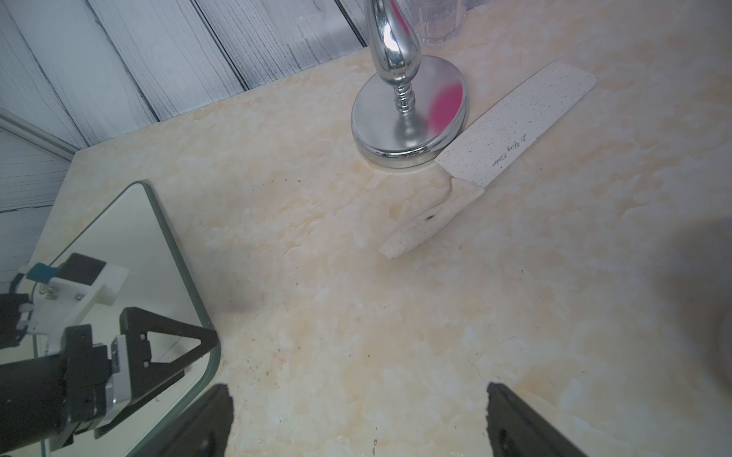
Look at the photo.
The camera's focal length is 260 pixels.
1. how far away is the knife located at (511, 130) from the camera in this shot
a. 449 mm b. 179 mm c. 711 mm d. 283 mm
d
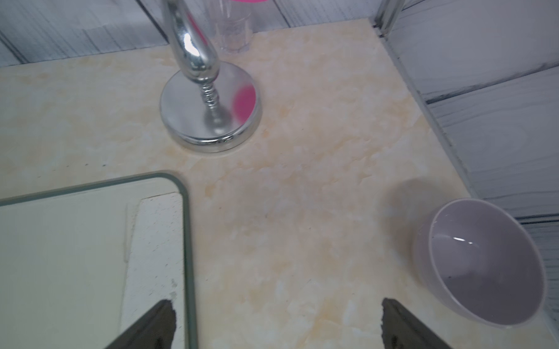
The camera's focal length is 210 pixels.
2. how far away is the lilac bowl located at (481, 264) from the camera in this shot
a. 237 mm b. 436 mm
a
